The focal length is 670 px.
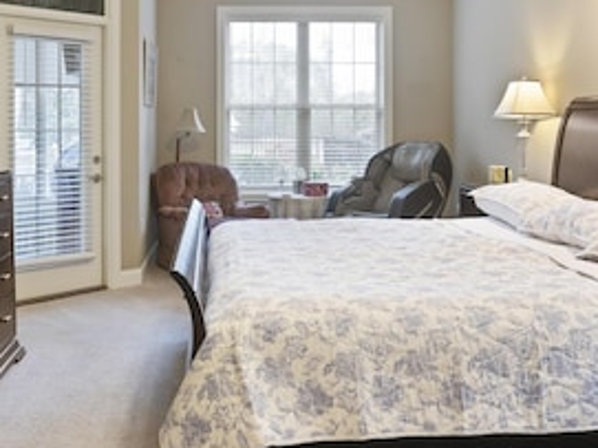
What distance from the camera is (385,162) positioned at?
19.8ft

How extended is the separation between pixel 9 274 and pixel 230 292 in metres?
1.69

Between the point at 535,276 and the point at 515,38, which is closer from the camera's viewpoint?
the point at 535,276

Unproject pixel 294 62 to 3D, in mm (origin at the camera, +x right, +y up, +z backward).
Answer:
(-52, 1585, -6430)

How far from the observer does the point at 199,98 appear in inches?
248

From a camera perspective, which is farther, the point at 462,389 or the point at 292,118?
the point at 292,118

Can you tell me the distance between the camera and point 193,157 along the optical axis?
640 centimetres

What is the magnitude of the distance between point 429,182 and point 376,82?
5.25ft

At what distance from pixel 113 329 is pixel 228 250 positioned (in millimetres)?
1398

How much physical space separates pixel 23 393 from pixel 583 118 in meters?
3.23

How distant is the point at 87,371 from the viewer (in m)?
3.43

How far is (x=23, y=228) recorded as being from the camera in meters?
4.43

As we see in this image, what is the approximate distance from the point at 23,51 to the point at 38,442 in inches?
105

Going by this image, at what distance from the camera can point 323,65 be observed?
254 inches

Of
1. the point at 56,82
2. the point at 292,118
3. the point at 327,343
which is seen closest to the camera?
the point at 327,343

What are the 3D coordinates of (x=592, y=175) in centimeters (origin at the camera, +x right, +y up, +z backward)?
(150, 28, -366)

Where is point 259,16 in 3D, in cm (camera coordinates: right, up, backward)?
(-39, 201, -626)

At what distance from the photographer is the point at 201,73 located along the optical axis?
6.26 metres

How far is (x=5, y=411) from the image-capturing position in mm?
2969

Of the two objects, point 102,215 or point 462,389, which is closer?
point 462,389

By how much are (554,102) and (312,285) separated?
2776 millimetres

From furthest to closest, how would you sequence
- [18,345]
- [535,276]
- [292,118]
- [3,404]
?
1. [292,118]
2. [18,345]
3. [3,404]
4. [535,276]

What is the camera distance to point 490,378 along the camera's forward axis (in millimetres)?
2165
